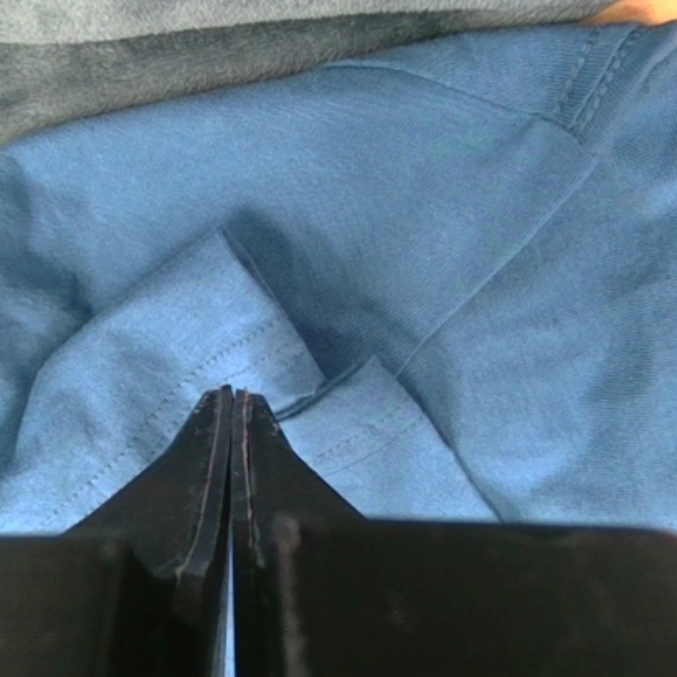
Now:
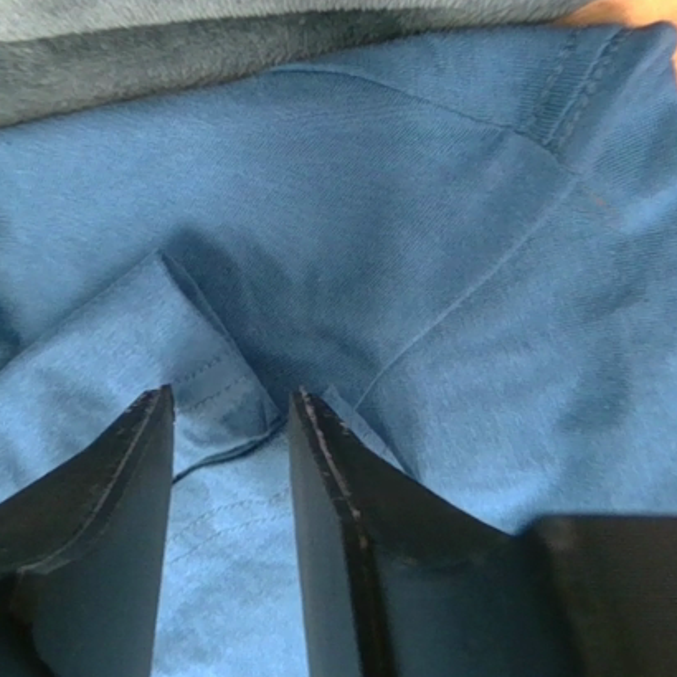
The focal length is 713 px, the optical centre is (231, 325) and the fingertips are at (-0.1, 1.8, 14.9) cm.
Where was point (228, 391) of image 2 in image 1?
[278, 353]
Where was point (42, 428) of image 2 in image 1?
[110, 385]
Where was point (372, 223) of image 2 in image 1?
[412, 204]
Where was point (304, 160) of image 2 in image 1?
[352, 146]
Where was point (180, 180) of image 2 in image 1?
[241, 164]
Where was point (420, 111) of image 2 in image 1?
[456, 101]
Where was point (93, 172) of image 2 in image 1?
[164, 156]
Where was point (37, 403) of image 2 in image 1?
[106, 362]
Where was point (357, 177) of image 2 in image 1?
[399, 161]
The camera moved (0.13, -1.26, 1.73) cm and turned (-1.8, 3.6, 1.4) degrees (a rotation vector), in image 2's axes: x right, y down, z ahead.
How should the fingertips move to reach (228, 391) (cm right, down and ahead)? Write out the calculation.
Match in image 1: (278, 353)
Lens distortion: small
Without the rotation = (278, 353) rotated by (1.8, -3.6, -1.4) degrees = (234, 330)
Parallax in y = 330 − 391 = -61 px
Pixels from centre = 330 − 325 = 5 px
Depth = (focal length × move down − pixels from centre × move ahead) / parallax = (713 × (-1.26) − 5 × 1.73) / (-61) = (-898.38 − 8.65) / (-61) = -907.03 / (-61) = 14.9 cm
Right of the camera = (x − centre x) × depth / focal length = (228 − 231) × 14.9 / 713 = -0.1 cm
Down from the camera = (y − centre y) × depth / focal length = (391 − 325) × 14.9 / 713 = 1.4 cm
From the fingertips = (right, down, depth) − fingertips = (-0.1, 1.4, 14.9) − (-0.1, 1.8, 14.9) = (0.0, -0.4, 0.0) cm
Between the fingers? yes
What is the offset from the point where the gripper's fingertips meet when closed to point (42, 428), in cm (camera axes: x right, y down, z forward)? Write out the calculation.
Match in image 1: (110, 385)
Lens distortion: small
Without the rotation = (110, 385) rotated by (1.8, -3.6, -1.4) degrees = (65, 367)
Parallax in y = 367 − 428 = -61 px
Pixels from centre = 367 − 325 = 42 px
Depth = (focal length × move down − pixels from centre × move ahead) / parallax = (713 × (-1.26) − 42 × 1.73) / (-61) = (-898.38 − 72.66) / (-61) = -971.04 / (-61) = 15.9 cm
Right of the camera = (x − centre x) × depth / focal length = (42 − 231) × 15.9 / 713 = -4.2 cm
Down from the camera = (y − centre y) × depth / focal length = (428 − 325) × 15.9 / 713 = 2.3 cm
From the fingertips = (right, down, depth) − fingertips = (-4.2, 2.3, 15.9) − (-0.1, 1.8, 14.9) = (-4.1, 0.5, 1.0) cm
Between the fingers? maybe
